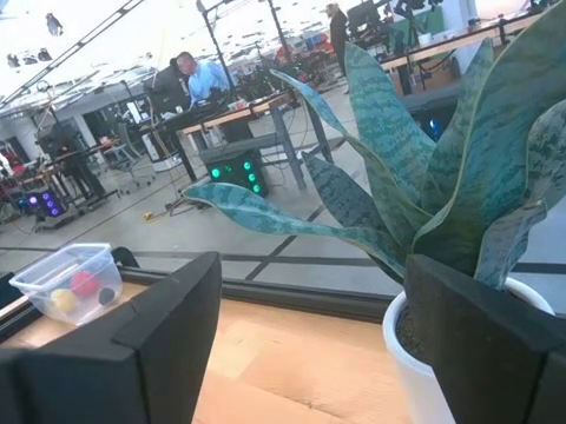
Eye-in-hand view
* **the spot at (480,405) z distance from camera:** 0.08 meters
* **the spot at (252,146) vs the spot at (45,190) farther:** the spot at (45,190)
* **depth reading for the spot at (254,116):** 3.46 meters
